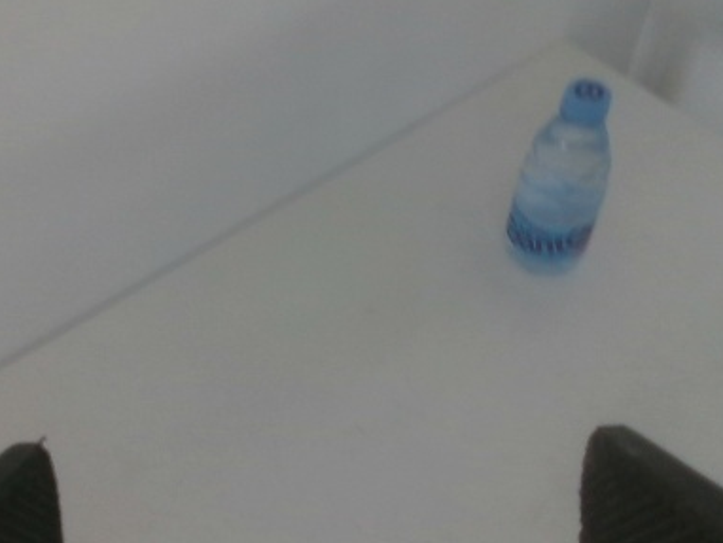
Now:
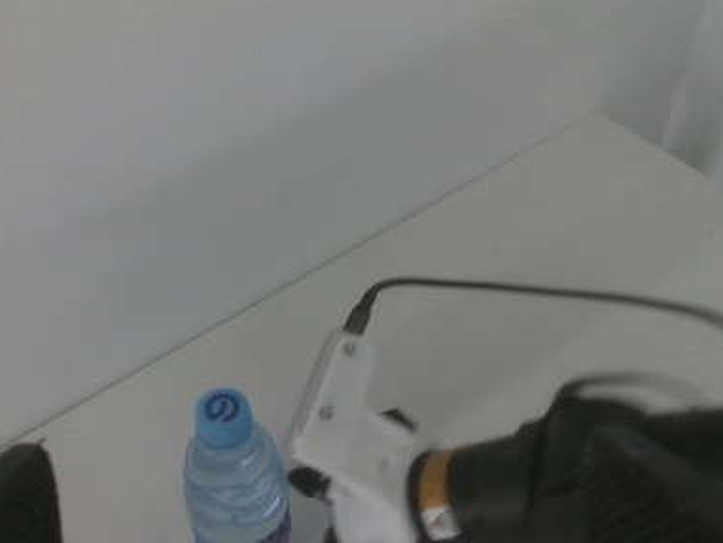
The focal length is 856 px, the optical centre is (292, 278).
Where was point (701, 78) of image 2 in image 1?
[670, 4]
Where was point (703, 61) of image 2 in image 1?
out of view
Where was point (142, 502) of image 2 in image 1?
[106, 438]
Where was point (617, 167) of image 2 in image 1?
hidden
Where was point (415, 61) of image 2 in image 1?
out of view
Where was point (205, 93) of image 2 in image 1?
[160, 11]
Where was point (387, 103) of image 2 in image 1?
[352, 25]
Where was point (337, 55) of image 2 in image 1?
out of view
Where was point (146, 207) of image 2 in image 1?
[101, 134]
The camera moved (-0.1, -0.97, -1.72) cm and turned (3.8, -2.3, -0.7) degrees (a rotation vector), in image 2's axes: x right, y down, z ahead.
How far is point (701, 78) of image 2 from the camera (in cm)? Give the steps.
In image 1: (670, 4)
Lens distortion: small
Corrected for the turn = (670, 4) rotated by (-3.8, 2.3, 0.7) degrees = (707, 66)
Parallax in y = 66 − 78 = -12 px
Pixels from centre = 66 − 278 = -212 px
Depth = (focal length × move down − pixels from centre × move ahead) / parallax = (856 × (-0.97) − (-212) × (-1.72)) / (-12) = (-830.32 − 364.64) / (-12) = -1194.96 / (-12) = 99.6 cm
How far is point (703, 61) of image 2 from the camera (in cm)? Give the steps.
In image 1: out of view, so can't triangulate
Estimated depth ≈ 96.7 cm
